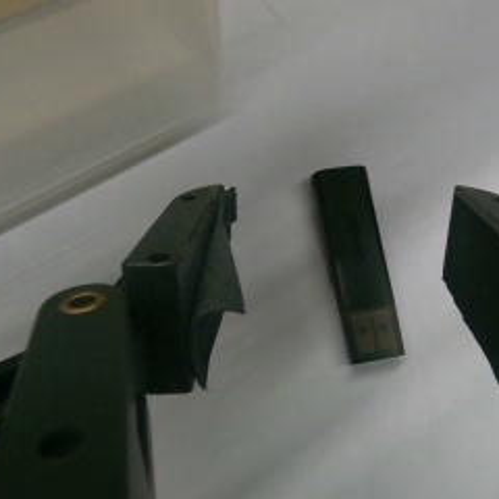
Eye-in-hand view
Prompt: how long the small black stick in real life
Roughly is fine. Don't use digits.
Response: Sixty millimetres

